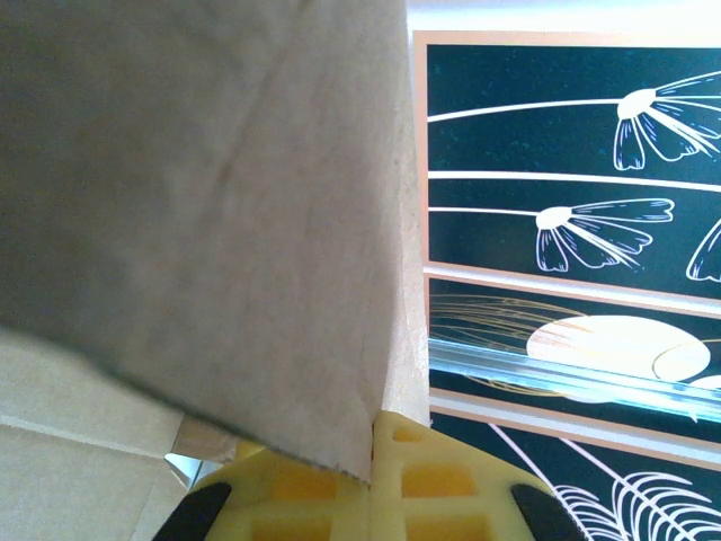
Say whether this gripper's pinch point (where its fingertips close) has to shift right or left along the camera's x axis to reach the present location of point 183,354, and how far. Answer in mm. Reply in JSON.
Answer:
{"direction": "left", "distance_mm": 21}

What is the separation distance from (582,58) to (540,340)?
49.5 centimetres

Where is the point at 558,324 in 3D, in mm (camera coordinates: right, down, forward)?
(299, 76, 663)

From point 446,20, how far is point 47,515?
385 mm

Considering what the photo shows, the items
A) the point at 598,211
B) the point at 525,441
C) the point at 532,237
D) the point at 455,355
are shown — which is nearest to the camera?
the point at 598,211

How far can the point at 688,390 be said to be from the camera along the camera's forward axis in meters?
0.725

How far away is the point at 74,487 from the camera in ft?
0.702

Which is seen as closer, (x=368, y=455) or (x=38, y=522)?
(x=368, y=455)

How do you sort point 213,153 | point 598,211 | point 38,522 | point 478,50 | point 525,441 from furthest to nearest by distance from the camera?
point 525,441
point 598,211
point 478,50
point 38,522
point 213,153

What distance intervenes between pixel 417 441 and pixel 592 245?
1.619 ft

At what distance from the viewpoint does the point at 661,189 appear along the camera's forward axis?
410mm

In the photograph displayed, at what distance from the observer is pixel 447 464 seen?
0.071 meters

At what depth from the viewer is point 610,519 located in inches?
26.30

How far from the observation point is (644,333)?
62.4 cm

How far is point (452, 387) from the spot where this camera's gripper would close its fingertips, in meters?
0.749

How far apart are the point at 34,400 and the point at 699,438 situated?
88.7cm

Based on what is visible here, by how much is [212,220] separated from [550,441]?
813mm

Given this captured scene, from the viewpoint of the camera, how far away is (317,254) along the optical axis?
0.236 feet

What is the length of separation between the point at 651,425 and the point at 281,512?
86.2 centimetres

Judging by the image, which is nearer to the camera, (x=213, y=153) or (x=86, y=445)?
(x=213, y=153)

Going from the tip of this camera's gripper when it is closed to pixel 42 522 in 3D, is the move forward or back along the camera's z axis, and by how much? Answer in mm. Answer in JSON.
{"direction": "forward", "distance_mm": 108}

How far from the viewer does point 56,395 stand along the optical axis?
19.6cm

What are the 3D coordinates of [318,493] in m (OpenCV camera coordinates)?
(-0.006, 0.033, 0.066)

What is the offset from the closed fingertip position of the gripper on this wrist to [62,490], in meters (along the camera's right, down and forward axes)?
(-0.141, 0.069, 0.114)

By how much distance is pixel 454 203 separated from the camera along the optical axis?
19.50 inches

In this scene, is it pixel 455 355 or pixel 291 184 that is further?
pixel 455 355

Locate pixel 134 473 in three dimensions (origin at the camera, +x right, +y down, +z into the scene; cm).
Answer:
(-12.7, 11.4, 25.0)
